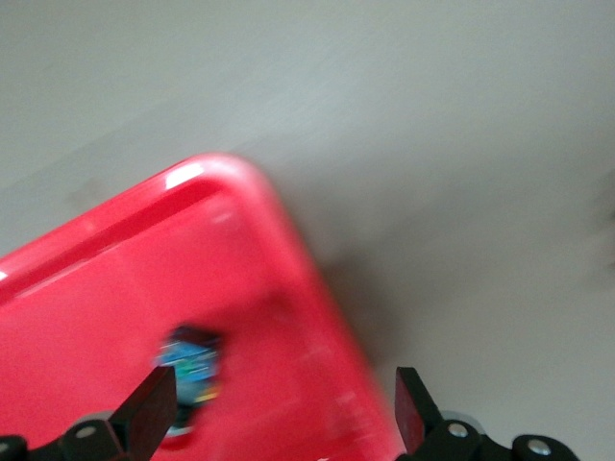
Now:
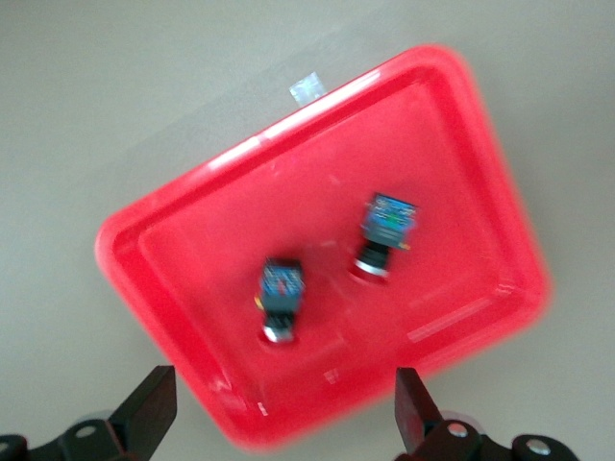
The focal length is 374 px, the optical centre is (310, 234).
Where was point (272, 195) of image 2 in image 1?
[58, 321]
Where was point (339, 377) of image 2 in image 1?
out of view
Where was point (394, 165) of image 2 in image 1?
[206, 289]
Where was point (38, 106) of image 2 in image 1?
out of view
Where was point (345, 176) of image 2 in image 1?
[146, 300]
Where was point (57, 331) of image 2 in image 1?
out of view
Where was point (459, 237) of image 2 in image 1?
[296, 374]
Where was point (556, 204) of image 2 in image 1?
[416, 336]
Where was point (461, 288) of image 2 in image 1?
[305, 432]
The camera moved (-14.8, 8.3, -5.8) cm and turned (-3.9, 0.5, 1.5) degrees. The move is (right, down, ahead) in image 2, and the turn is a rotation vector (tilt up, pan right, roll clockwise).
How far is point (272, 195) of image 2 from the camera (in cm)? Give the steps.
In image 1: (58, 321)
Lens distortion: small
Corrected for the turn = (58, 321) rotated by (3.9, -0.5, -1.5) degrees = (59, 301)
Shift in x = 59 - 272 = -213 px
Pixels from centre = 59 - 310 = -251 px
Depth = (focal length * move right - pixels from centre * move ahead) / shift = (374 * (-14.8) - (-251) * (-5.8)) / (-213) = (-5535.2 - 1455.8) / (-213) = -6991 / (-213) = 32.8 cm
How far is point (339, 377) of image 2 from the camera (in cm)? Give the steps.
In image 1: out of view, so can't triangulate
Depth by eye: about 37.6 cm
